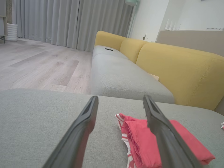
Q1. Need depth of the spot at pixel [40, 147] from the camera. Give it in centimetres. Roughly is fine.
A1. 22 cm

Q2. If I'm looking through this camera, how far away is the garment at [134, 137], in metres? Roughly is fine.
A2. 0.22 m

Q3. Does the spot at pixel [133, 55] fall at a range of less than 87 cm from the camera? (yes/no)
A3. no

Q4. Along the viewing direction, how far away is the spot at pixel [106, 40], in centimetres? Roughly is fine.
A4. 287 cm

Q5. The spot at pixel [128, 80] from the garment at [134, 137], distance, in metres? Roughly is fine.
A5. 0.56 m

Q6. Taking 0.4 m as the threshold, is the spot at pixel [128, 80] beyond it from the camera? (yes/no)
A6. yes

